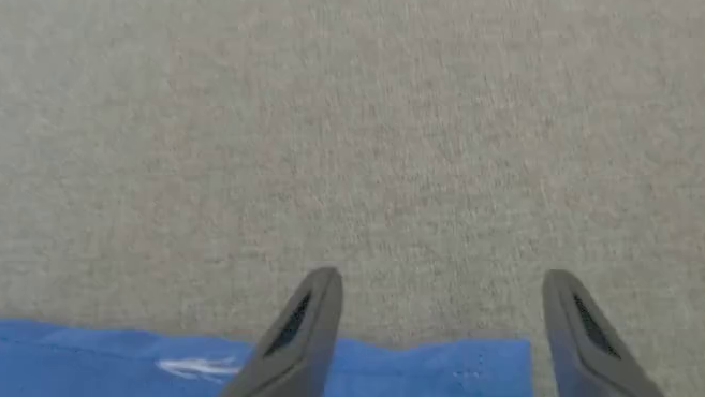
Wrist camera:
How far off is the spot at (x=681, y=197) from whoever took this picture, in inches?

6.0 inches

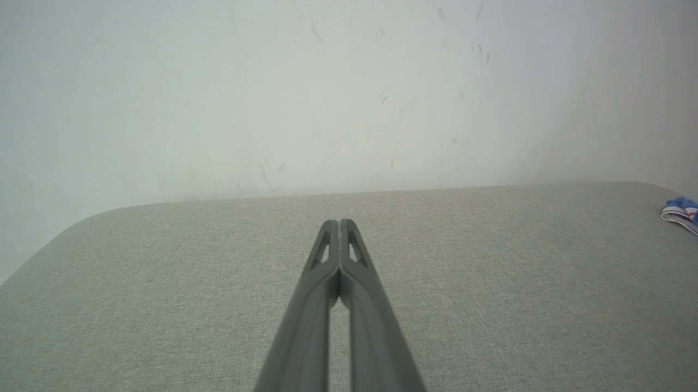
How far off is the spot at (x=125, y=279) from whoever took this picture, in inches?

11.0 inches

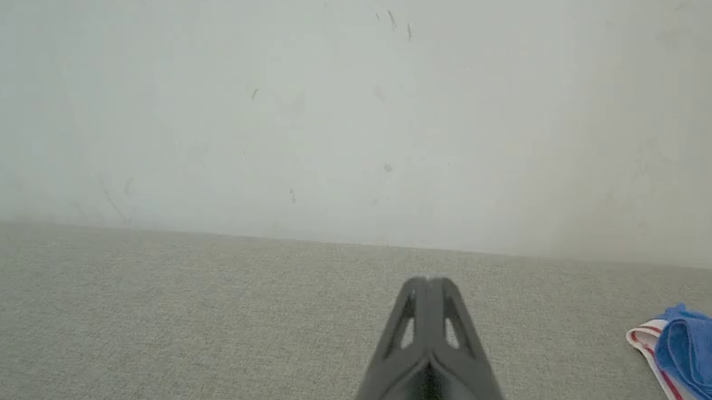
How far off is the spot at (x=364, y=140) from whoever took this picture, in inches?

21.4 inches

